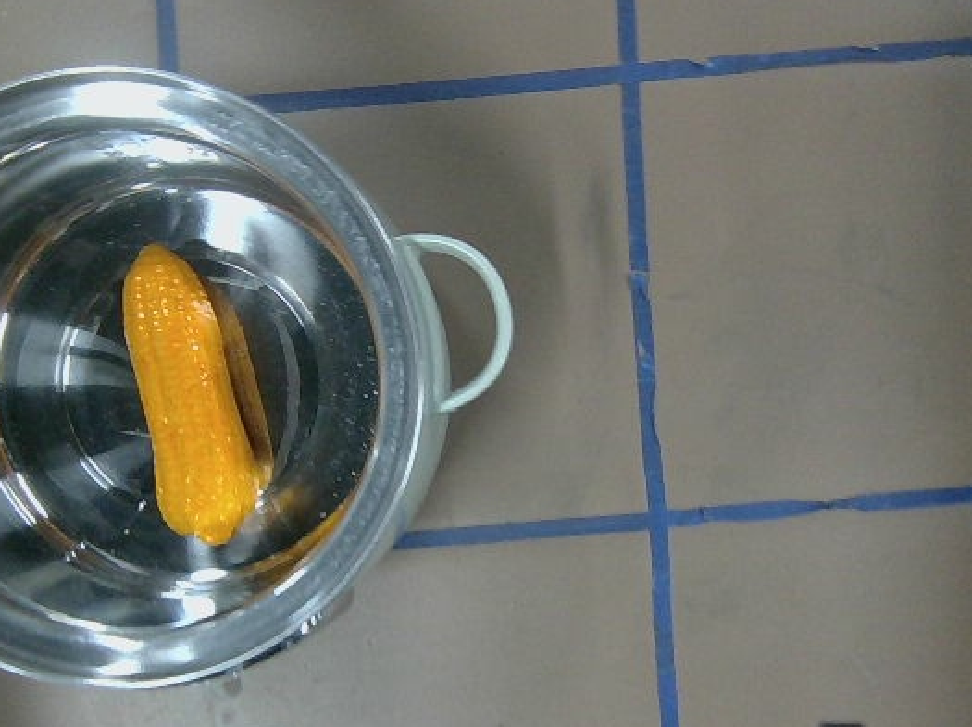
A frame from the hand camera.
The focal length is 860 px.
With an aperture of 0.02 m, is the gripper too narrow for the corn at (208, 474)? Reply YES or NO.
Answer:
YES
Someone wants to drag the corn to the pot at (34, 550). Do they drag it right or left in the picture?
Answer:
left
